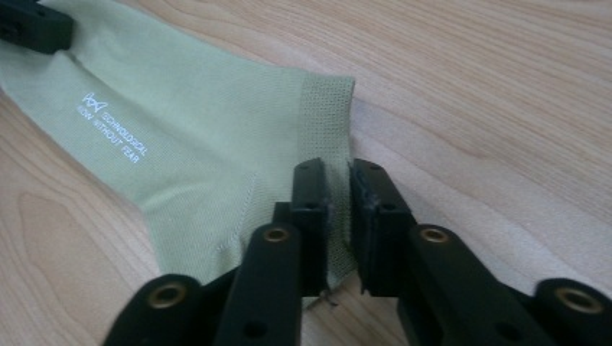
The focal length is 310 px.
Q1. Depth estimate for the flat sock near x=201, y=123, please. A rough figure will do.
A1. 12 cm

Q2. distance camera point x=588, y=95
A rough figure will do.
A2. 12 cm

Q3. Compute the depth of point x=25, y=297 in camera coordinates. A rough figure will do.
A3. 12 cm

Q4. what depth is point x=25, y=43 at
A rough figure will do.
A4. 15 cm

